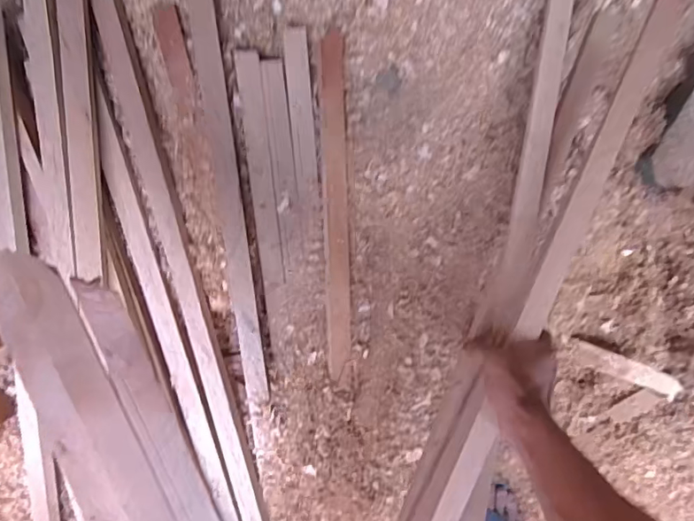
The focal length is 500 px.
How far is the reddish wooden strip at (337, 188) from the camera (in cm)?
57.4
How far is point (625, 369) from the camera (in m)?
0.657
